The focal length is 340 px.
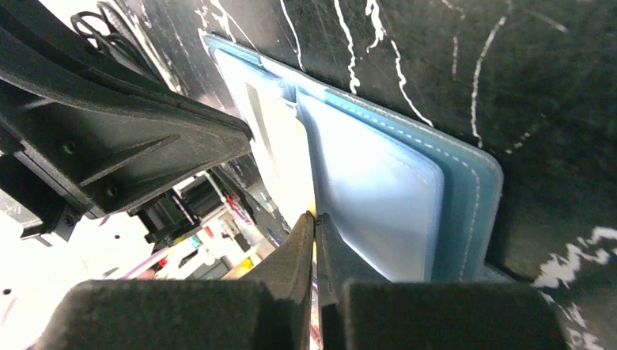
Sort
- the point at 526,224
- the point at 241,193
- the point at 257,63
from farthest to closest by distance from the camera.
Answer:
the point at 241,193
the point at 257,63
the point at 526,224

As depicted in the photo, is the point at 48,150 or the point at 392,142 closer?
the point at 392,142

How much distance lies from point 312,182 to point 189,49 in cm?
14.9

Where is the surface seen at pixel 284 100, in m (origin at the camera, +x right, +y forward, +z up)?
(-0.009, 0.125, 0.027)

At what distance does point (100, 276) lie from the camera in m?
0.448

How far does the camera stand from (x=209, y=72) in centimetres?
22.4

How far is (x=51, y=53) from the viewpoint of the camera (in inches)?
5.67

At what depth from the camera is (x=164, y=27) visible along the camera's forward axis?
24.9 centimetres

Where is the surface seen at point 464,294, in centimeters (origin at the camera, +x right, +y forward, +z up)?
(1.5, 3.2, -1.1)

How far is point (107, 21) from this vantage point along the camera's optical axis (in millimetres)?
409

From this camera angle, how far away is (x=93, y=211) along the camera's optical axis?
168 millimetres

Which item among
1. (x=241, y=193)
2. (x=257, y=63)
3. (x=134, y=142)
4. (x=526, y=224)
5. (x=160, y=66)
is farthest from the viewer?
(x=241, y=193)

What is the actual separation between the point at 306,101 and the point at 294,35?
0.070 ft

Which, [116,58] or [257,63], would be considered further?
[116,58]

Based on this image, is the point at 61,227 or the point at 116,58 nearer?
the point at 61,227

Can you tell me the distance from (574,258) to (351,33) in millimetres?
72

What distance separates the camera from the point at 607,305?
70 millimetres

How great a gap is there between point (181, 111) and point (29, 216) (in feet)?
0.257

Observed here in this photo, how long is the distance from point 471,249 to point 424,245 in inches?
0.55

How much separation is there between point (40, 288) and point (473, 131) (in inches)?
19.68

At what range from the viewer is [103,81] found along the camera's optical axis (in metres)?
0.154

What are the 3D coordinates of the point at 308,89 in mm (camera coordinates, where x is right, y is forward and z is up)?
(0, 117, 29)

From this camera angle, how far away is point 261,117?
159 mm
